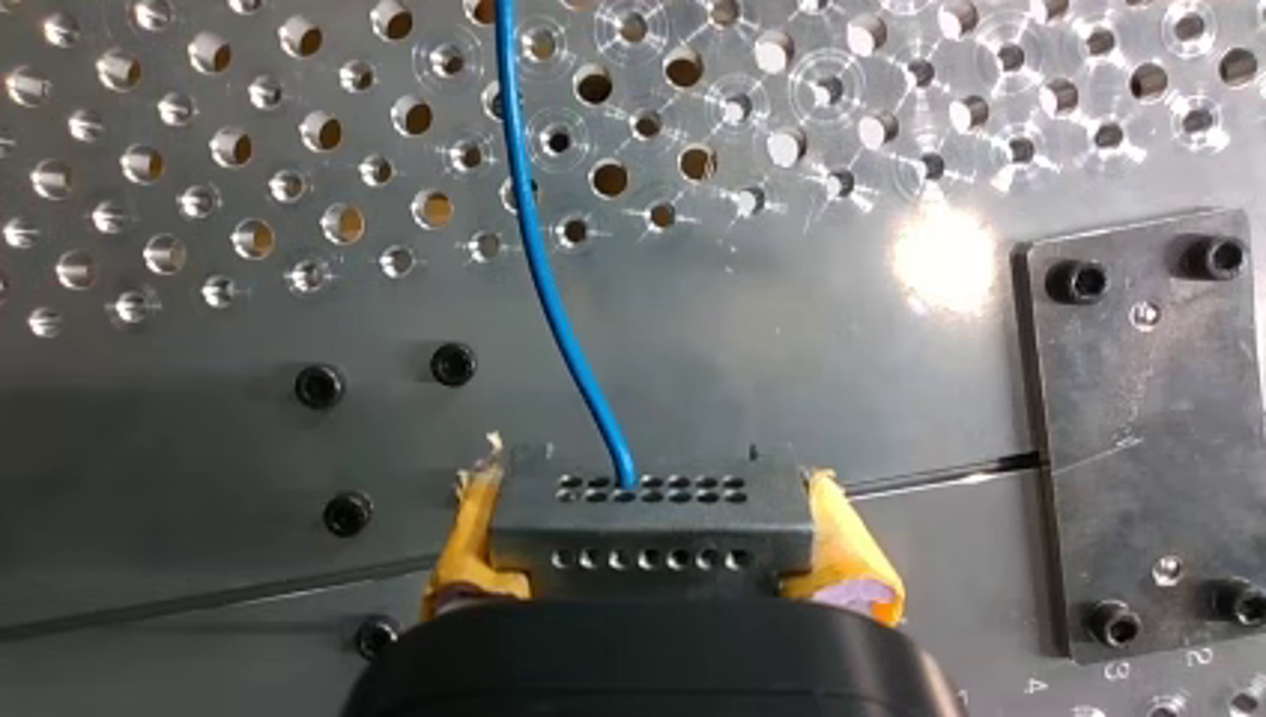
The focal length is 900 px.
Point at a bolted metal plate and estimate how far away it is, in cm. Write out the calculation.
Position in the image: (1145, 357)
Edge pixels: (1129, 225), (1185, 642)
Size in pixels = sqrt((1185 - 1129)^2 + (642 - 225)^2) = 421 px
Real size: about 9.9 cm
Depth = focal length * real size / size in pixels = 900 * 9.9 / 421 = 21.2 cm
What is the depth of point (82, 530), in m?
0.21
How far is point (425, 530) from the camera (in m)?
0.21
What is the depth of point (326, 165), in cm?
19.8
